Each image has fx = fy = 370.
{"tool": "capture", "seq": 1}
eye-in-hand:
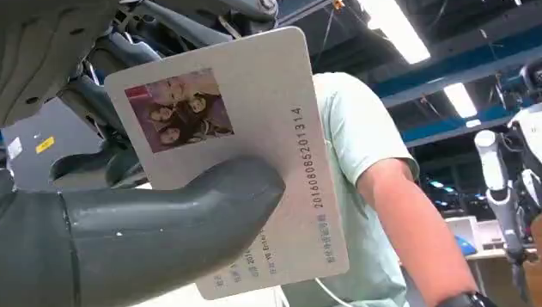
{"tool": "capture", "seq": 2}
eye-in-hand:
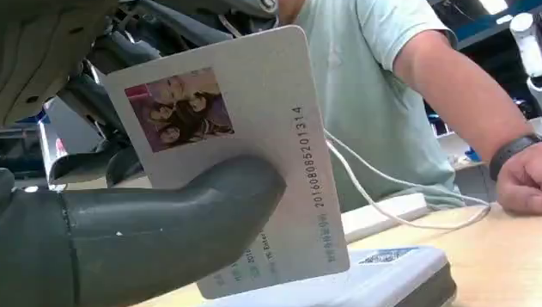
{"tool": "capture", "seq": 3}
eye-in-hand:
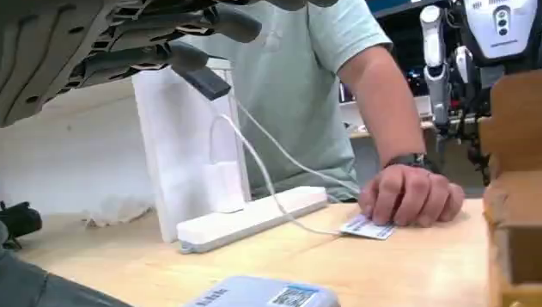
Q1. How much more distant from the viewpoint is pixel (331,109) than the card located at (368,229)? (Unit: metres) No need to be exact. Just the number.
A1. 0.40

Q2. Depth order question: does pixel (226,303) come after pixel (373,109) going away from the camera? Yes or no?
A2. no

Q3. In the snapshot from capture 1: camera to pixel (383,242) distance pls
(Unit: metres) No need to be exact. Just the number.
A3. 0.76

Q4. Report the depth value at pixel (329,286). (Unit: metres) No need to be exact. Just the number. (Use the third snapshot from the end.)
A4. 0.72

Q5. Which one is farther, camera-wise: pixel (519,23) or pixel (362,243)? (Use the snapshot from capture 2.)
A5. pixel (519,23)

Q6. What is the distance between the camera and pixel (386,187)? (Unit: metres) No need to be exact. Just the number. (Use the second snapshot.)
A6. 0.73

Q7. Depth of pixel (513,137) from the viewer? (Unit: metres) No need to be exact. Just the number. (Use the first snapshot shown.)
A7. 1.87

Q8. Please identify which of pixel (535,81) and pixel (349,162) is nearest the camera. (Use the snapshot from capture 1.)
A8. pixel (349,162)

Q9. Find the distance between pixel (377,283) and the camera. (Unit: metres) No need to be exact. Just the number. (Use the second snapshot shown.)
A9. 0.15

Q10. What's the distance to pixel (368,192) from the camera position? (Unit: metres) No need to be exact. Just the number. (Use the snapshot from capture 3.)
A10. 0.45

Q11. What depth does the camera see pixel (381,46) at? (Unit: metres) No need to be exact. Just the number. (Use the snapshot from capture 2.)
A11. 0.64

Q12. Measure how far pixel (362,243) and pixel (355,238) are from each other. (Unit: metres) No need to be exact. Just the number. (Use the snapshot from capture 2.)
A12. 0.03

